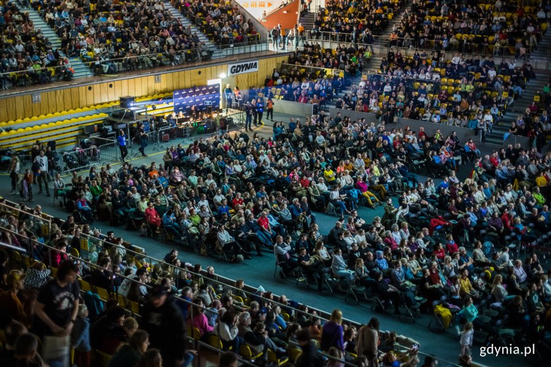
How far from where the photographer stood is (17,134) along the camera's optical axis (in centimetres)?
2355

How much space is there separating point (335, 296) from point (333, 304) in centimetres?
38

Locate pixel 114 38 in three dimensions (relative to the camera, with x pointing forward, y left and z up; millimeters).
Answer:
(27906, 6559, 5912)

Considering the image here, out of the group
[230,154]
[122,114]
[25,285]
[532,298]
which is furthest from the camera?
[122,114]

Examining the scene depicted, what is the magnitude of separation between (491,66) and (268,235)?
657 inches

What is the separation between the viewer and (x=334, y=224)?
60.3 ft

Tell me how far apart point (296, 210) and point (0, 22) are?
14965 millimetres

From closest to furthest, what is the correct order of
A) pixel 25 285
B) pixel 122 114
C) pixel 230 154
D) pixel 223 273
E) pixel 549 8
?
pixel 25 285 → pixel 223 273 → pixel 230 154 → pixel 122 114 → pixel 549 8

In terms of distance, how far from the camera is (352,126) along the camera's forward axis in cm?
2480

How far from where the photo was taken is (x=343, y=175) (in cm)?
1958

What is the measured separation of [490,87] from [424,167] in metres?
6.86

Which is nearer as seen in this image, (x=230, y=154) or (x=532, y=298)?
(x=532, y=298)

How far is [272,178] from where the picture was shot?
20.0 meters

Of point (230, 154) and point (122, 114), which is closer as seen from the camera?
point (230, 154)

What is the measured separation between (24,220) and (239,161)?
8.16m

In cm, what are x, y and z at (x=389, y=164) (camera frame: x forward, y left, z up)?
(2133, -355, 58)

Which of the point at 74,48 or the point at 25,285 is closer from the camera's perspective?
the point at 25,285

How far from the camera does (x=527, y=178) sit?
20156 millimetres

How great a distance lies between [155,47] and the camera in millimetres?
28250

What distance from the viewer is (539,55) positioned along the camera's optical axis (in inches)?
1160

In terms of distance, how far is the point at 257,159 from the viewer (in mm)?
20906

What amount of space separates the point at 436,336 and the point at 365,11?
25815 mm

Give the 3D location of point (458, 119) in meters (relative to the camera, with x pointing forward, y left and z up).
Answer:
(25.77, -6.88, 2.40)
